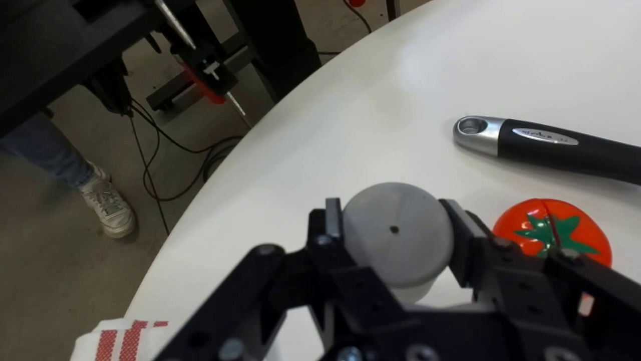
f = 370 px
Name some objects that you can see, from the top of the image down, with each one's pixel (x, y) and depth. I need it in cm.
black metal table: [48, 47], 27.4 cm
black handled kitchen utensil: [528, 142], 24.4 cm
white sneaker: [117, 218], 116.1 cm
red striped white towel: [121, 339], 23.1 cm

